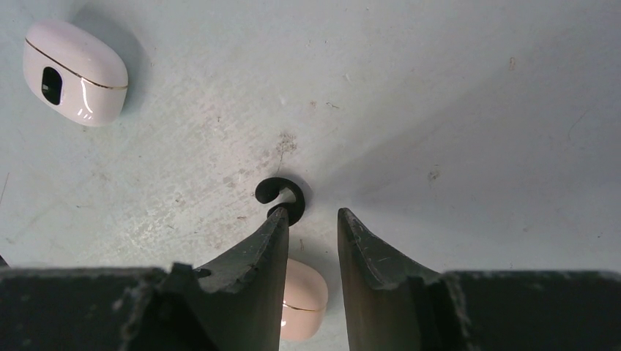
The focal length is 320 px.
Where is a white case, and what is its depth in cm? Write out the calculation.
Position in the image: (83, 91)
Edges: (52, 107), (96, 38)
Span in the image = sqrt((96 - 52)^2 + (107 - 38)^2) = 82 px
True span: about 4.3 cm
Depth = focal length * true span / span in the image = 320 * 4.3 / 82 = 16.8 cm
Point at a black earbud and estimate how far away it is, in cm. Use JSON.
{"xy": [272, 186], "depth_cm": 16.4}
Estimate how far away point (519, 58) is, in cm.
12.1
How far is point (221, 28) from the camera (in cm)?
14.8
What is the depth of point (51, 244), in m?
0.231
